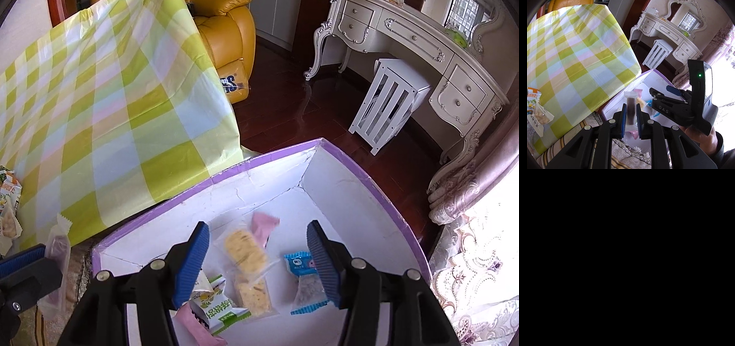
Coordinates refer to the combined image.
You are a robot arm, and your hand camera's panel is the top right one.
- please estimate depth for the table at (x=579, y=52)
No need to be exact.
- about 0.22 m
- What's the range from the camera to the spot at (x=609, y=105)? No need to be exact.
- about 0.22 m
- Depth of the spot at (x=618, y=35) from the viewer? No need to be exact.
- about 0.24 m
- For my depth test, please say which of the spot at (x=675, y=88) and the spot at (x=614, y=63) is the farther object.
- the spot at (x=614, y=63)
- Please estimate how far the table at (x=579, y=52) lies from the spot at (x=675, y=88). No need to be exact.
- about 0.33 m
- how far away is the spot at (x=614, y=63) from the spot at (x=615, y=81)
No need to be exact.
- about 0.07 m
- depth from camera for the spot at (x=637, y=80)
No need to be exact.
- about 0.33 m
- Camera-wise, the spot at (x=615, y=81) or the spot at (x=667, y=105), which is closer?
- the spot at (x=667, y=105)
